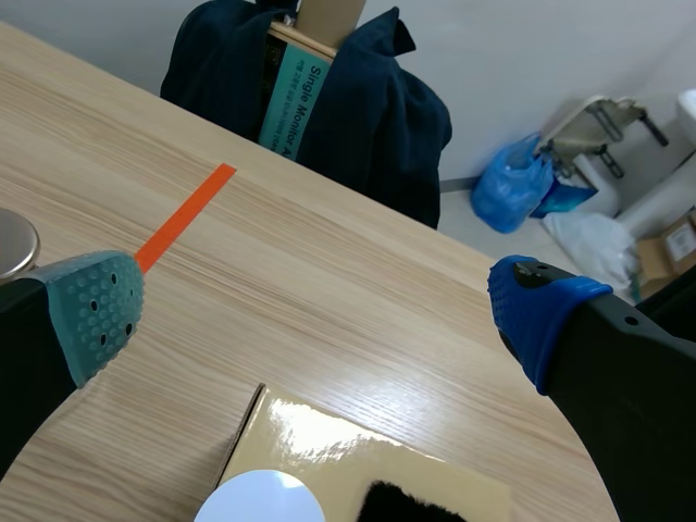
Operator: Camera distance of the spot at (451, 457)?
Robot: Maybe 38.3 cm.
Operator: I need to know which is nearer the camera, the spot at (508, 214) or the spot at (560, 449).
Robot: The spot at (560, 449).
Operator: How far does the camera sit from the spot at (380, 309)?
Robot: I'd estimate 45.9 cm.
Operator: At what distance from the camera does the spot at (101, 211) appear?
Robot: 41.3 cm or so.
Operator: Tell me the distance from the viewpoint to the spot at (67, 310).
Robot: Estimated at 8.4 cm.
Operator: Camera distance of the spot at (271, 480)?
Robot: 22.6 cm from the camera.
Operator: How far are the spot at (380, 309) and the spot at (451, 457) from each other?
Robot: approx 15.9 cm
